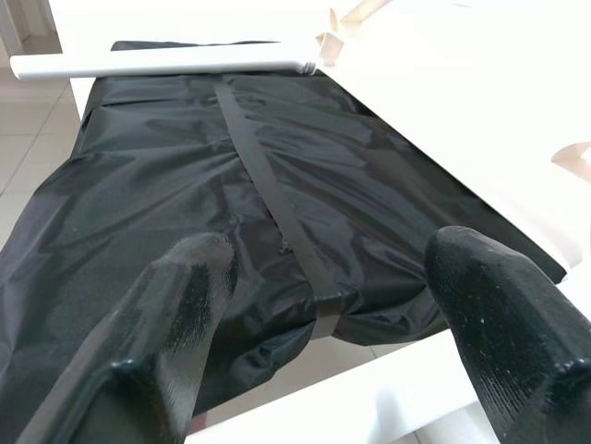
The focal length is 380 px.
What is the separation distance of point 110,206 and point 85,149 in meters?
0.09

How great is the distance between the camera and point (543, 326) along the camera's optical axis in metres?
0.06

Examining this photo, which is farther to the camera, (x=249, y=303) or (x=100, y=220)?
(x=100, y=220)

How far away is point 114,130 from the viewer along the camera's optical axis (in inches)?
11.94

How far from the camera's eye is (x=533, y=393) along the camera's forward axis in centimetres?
6.1

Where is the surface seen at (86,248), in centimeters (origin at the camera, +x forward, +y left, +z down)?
(18.7, 10.8, 1.3)

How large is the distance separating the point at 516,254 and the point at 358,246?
127mm

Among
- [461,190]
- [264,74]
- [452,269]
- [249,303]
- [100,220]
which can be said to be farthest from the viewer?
[264,74]

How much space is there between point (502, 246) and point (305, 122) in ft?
0.98

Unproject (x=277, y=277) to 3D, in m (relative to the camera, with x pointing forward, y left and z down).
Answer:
(0.179, 0.011, 0.026)

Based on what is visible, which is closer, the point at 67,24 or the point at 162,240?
the point at 162,240

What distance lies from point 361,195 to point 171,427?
0.20m

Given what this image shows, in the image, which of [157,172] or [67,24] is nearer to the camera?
[157,172]

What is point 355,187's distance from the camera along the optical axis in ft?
0.83

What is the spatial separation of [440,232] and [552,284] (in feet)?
0.10

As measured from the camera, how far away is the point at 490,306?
0.234 ft

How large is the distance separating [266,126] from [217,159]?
8.2 cm

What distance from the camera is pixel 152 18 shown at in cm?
58.0

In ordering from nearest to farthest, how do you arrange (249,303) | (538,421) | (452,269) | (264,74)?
(538,421) → (452,269) → (249,303) → (264,74)

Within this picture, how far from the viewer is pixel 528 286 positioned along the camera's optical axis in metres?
0.07

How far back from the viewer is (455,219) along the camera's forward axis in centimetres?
23.0

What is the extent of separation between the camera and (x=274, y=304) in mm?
168

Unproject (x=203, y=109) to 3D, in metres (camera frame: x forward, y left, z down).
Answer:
(0.368, 0.095, -0.112)
